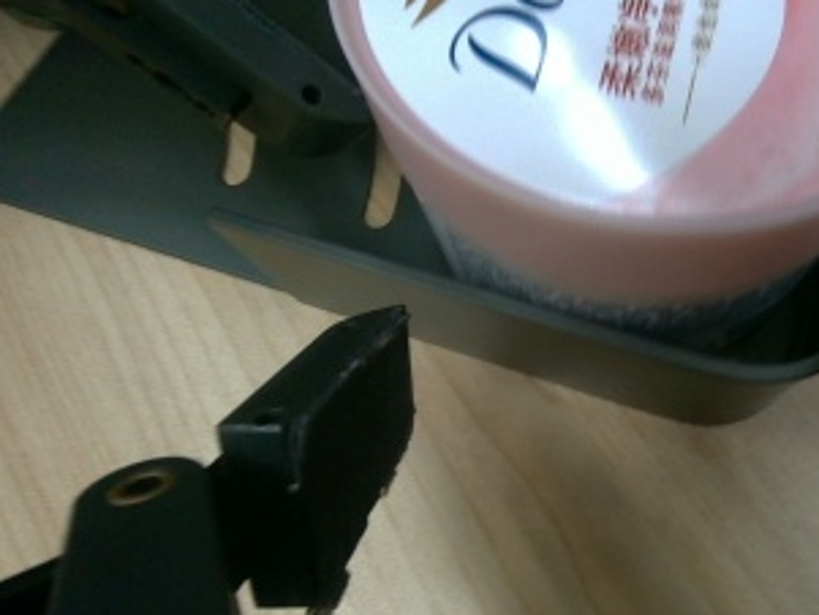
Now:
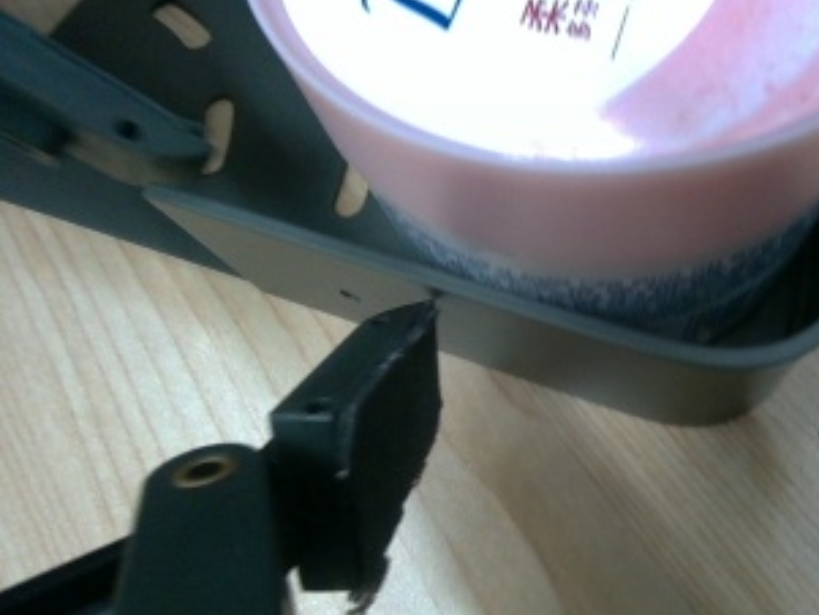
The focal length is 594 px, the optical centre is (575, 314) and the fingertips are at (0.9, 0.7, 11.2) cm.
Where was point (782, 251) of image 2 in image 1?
[802, 274]
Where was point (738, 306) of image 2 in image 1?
[756, 321]
